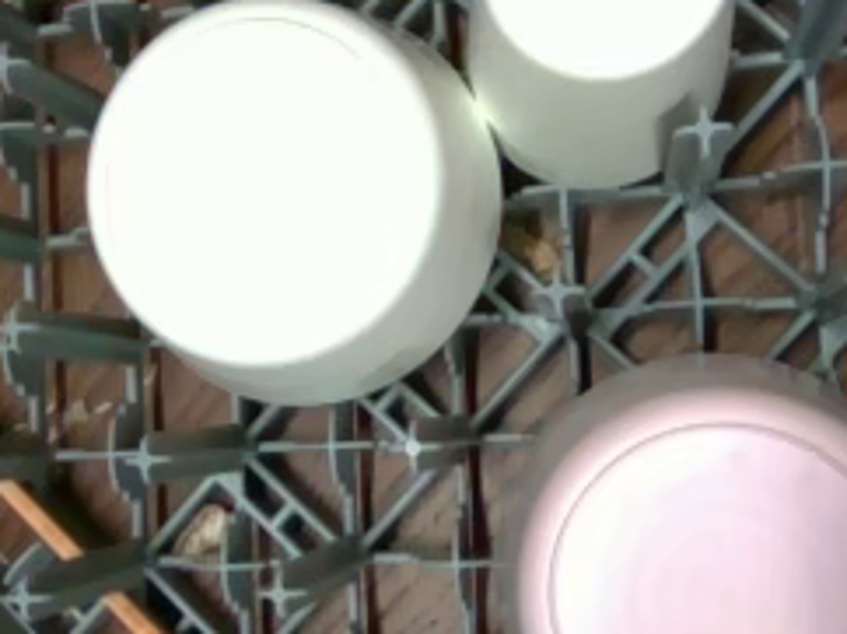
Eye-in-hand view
(1) What sign is the cup's horizontal offset from centre if rightward counts as positive, negative or positive?
Solution: Negative.
(2) To blur out the cup for privacy, which half of the image can stay sharp, left or right?
Solution: Right.
